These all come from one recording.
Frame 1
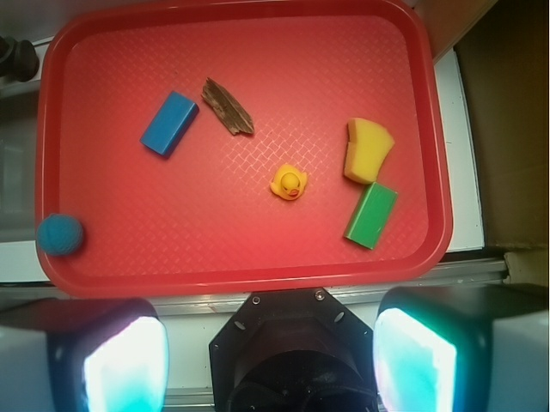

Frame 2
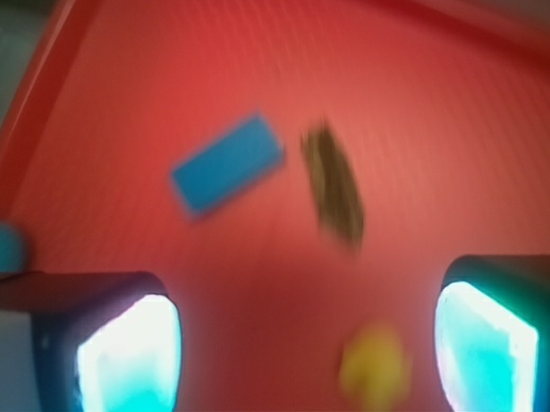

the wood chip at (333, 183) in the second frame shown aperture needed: 2.5 cm
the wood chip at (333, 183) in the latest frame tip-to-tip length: 6.8 cm
